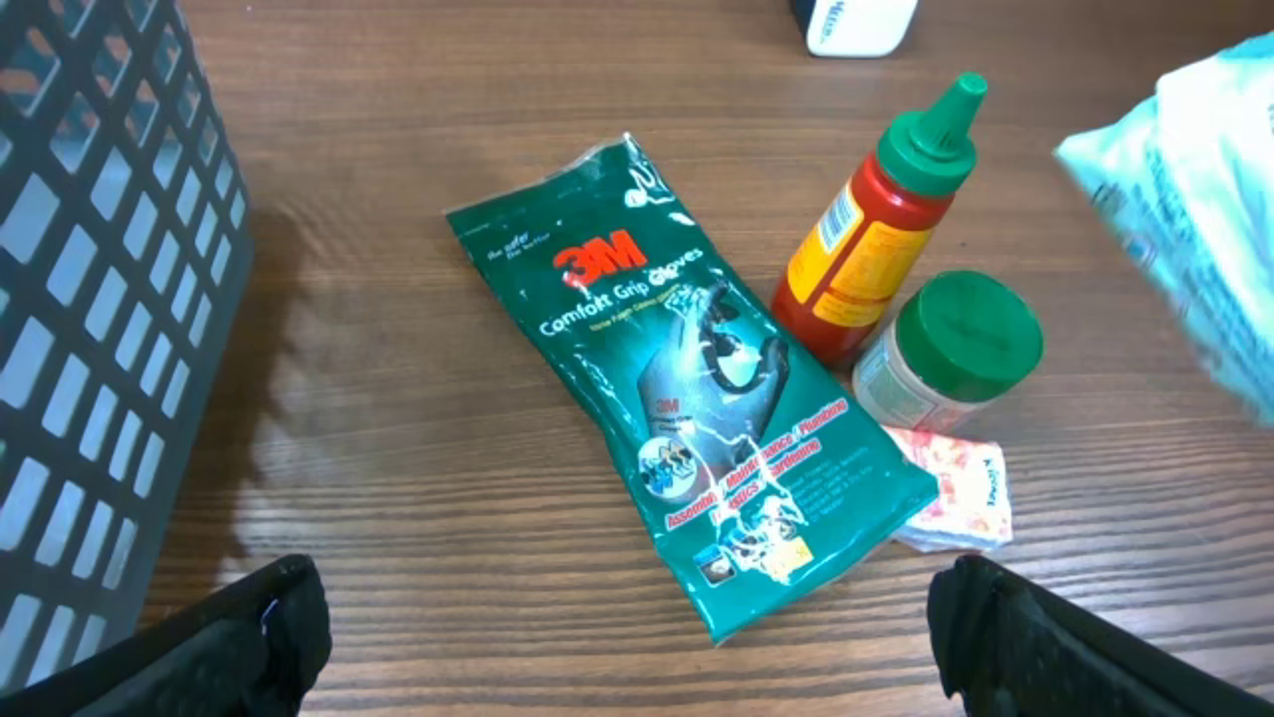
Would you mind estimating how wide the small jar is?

6.2 centimeters

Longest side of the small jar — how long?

9.3 centimeters

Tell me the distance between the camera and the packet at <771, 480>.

32.2 centimeters

